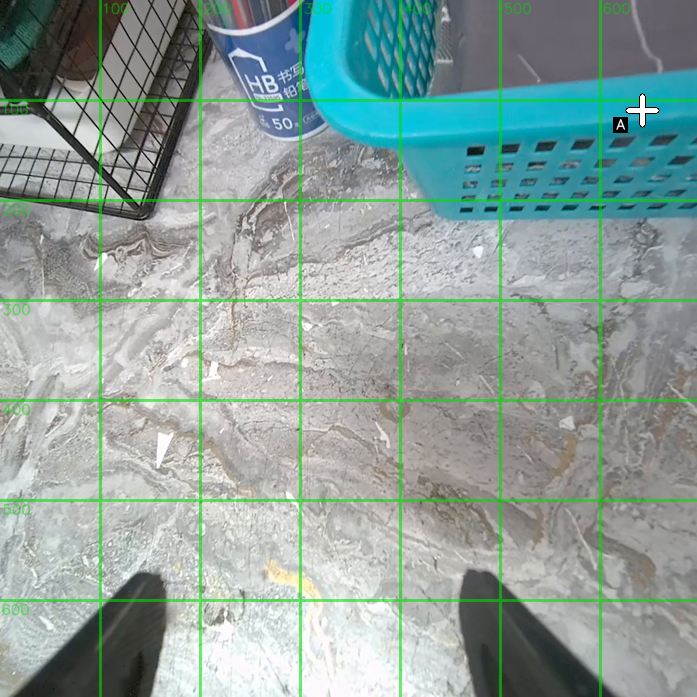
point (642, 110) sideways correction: 0.080 m right
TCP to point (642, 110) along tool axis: 0.057 m
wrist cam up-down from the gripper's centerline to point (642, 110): 0.094 m up
